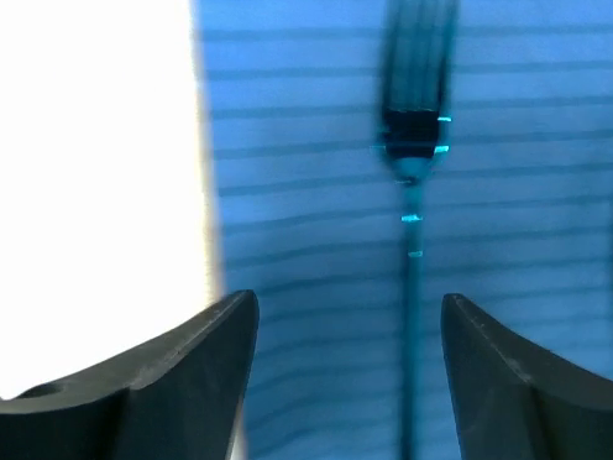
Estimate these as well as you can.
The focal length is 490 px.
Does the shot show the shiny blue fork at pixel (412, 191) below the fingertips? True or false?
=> False
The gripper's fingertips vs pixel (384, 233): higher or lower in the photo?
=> Lower
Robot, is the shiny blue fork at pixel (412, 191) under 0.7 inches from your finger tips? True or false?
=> False
